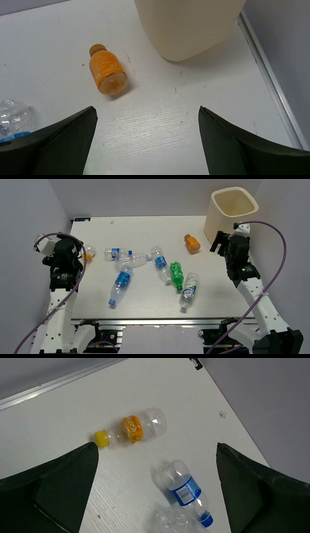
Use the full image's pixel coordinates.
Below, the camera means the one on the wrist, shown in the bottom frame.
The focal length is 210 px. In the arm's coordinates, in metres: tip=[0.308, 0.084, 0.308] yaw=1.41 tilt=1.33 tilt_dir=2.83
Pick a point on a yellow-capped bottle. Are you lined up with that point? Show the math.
Yellow-capped bottle: pixel (136, 425)
Going straight down, the gripper lands at: (73, 487)
Offset right in the picture ≈ 0.089 m
Offset up in the picture ≈ 0.119 m
Picture right, in the arm's axes = (cos(yaw), sin(yaw)) = (cos(1.41), sin(1.41)) = (0.160, 0.987)
Picture up, in the arm's axes = (-sin(yaw), cos(yaw)) = (-0.987, 0.160)
Move = offset right × picture right + offset up × picture up = 0.089 × (0.160, 0.987) + 0.119 × (-0.987, 0.160) = (-0.103, 0.107) m
Goal = tip + move = (0.308, 0.084) + (-0.103, 0.107) = (0.205, 0.191) m
Length of the move = √((-0.103)² + 0.107²) = 0.149 m
Lined up (within 0.02 m)? 0.149 ≥ 0.02, so no
